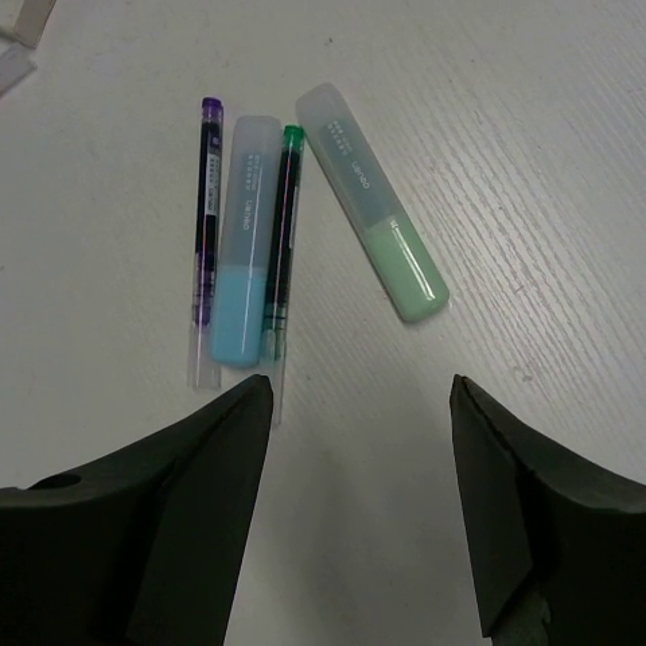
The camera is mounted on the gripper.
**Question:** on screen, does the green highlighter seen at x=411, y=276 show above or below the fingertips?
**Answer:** above

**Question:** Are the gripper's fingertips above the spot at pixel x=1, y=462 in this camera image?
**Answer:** yes

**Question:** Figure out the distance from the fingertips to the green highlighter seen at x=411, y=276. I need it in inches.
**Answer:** 3.7

